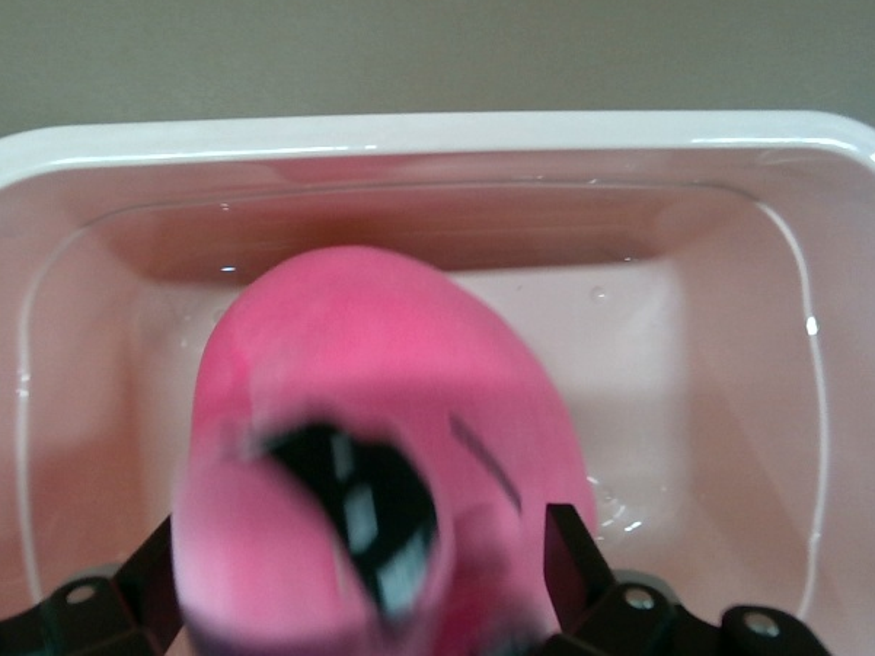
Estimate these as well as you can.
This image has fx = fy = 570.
Q1. Give the toy's coordinates in the camera frame, in inches, with axes x right, y down, z forward.
A1. (-0.4, 0.6, 7.2)

